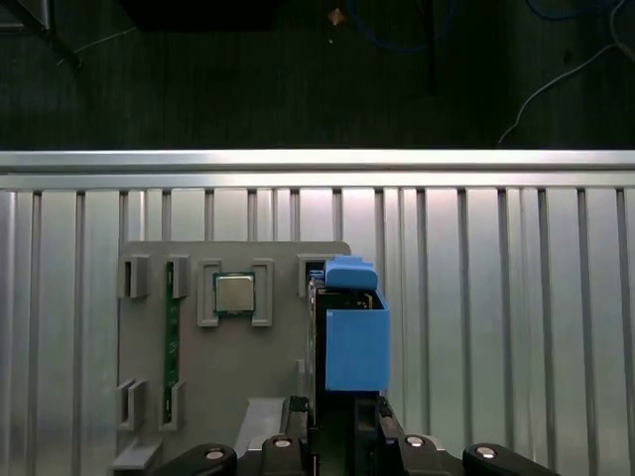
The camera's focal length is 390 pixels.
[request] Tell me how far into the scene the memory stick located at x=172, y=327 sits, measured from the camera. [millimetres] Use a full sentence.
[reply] Measured from the camera, the memory stick located at x=172, y=327 is 334 mm away.
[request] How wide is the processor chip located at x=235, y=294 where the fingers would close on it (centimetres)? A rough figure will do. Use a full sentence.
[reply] Edge to edge, the processor chip located at x=235, y=294 spans 3 cm.
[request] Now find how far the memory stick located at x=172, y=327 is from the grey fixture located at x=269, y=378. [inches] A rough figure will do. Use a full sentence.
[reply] The memory stick located at x=172, y=327 lies at a distance from the grey fixture located at x=269, y=378 of about 4 in.
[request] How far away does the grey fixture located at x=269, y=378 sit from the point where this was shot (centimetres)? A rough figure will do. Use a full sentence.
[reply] The grey fixture located at x=269, y=378 is at a depth of 35 cm.
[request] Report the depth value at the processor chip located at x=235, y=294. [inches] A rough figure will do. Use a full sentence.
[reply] Measured from the camera, the processor chip located at x=235, y=294 is 13 in away.
